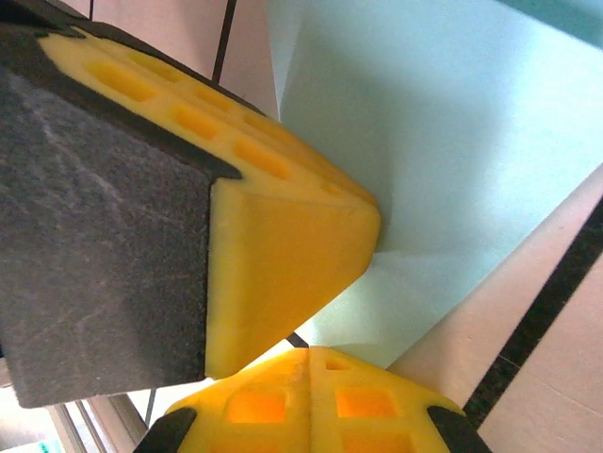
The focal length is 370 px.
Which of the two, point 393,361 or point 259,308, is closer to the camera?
point 259,308

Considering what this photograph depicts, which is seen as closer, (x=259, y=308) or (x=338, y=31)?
(x=259, y=308)

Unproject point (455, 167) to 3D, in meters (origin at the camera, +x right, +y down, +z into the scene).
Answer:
(0.028, -0.011, 0.067)

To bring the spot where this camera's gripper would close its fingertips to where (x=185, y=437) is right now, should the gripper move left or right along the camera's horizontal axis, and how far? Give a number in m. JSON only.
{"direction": "left", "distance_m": 0.020}

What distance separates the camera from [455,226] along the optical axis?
69mm

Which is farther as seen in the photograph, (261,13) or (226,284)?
(261,13)

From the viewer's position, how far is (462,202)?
0.222ft

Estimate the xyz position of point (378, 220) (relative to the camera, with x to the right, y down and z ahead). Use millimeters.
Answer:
(15, -2, 73)

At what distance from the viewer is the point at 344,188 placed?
7.1 centimetres

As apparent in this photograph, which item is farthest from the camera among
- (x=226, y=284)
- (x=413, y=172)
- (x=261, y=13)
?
(x=261, y=13)

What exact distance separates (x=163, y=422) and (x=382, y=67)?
77 mm

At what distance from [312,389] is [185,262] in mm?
36

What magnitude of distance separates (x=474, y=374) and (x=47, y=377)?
2.89 inches

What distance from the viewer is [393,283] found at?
79 mm

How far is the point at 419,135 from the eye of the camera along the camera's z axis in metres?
0.071

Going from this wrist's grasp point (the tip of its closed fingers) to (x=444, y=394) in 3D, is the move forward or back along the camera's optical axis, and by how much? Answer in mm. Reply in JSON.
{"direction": "back", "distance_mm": 19}

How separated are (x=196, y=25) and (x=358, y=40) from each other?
0.203 ft

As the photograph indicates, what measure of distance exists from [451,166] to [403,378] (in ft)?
0.136

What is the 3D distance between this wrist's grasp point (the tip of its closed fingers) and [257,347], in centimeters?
3.6

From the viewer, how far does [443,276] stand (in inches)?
2.81

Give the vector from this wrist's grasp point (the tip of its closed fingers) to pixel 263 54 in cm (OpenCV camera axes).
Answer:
(-1.2, -8.0, 0.4)

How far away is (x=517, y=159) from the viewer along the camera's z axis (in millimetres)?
60

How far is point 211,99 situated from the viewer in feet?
0.248

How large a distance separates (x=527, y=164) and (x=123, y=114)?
6.0 centimetres

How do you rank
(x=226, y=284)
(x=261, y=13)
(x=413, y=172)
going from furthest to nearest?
1. (x=261, y=13)
2. (x=413, y=172)
3. (x=226, y=284)

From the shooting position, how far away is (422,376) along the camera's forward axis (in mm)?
77

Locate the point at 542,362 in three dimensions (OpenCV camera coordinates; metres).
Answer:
(0.041, 0.022, 0.062)
